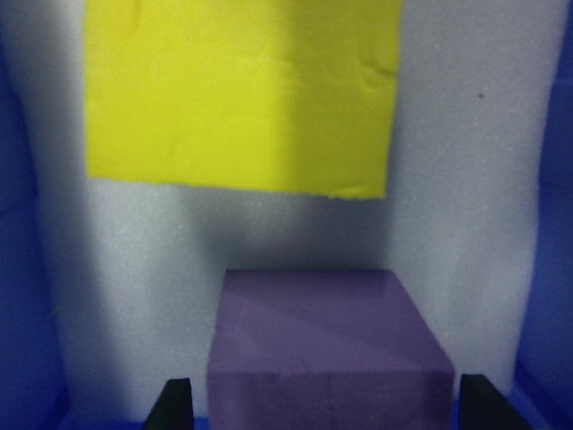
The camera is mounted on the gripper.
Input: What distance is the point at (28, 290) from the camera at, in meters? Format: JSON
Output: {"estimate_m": 0.152}
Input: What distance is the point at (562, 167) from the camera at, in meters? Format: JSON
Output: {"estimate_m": 0.148}
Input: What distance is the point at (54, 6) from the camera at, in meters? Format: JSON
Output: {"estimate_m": 0.139}
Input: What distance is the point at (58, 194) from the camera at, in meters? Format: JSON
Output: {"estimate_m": 0.156}
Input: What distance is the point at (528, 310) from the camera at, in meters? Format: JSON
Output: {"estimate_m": 0.171}
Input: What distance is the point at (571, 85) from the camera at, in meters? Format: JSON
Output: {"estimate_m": 0.142}
